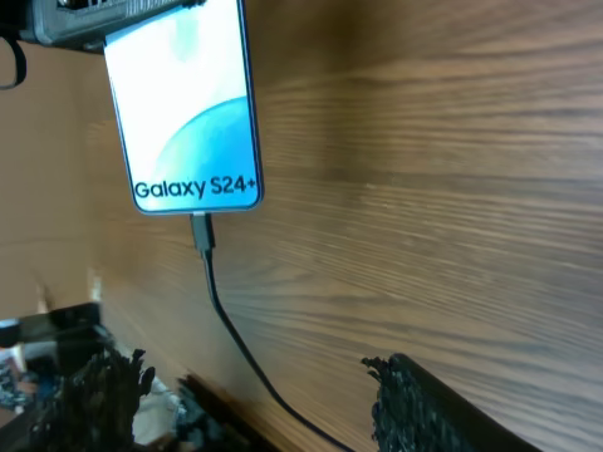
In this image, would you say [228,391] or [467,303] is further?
[228,391]

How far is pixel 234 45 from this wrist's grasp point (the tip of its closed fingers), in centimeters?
15.2

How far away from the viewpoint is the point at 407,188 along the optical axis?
0.926 feet

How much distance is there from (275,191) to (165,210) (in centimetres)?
17.1

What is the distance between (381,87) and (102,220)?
660 millimetres

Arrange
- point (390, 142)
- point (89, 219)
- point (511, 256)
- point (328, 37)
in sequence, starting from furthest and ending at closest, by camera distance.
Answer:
point (89, 219)
point (328, 37)
point (390, 142)
point (511, 256)

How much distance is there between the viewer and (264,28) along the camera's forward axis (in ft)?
1.19

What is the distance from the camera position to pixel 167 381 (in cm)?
62.4

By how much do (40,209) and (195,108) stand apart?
715 mm

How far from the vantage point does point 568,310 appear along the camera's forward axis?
0.736ft

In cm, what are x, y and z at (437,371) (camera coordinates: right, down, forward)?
(9.1, 9.7, 28.3)

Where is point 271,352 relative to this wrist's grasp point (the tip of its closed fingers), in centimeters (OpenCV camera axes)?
(-2.1, 9.4, 32.0)

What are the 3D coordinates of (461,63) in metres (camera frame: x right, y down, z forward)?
(0.093, -0.095, 0.246)

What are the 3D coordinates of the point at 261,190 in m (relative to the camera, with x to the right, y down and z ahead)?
(-0.021, -0.018, 0.208)

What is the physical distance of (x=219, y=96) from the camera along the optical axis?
19.5 cm

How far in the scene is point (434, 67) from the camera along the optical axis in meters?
0.26

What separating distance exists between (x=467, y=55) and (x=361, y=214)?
124mm

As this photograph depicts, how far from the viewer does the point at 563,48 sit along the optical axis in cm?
21.1

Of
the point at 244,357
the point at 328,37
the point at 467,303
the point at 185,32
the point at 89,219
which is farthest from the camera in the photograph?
the point at 89,219

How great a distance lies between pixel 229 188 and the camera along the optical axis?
208mm

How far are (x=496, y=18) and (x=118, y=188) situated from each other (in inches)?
24.43

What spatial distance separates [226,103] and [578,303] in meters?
0.20

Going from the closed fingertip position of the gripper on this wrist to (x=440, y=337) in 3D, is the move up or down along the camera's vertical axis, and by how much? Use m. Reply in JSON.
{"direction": "down", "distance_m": 0.039}

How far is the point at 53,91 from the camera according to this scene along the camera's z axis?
753mm

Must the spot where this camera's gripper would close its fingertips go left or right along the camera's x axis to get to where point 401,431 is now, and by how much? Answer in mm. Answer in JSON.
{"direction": "right", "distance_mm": 30}

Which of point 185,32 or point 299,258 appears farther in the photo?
point 299,258

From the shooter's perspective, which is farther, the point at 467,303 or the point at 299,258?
the point at 299,258
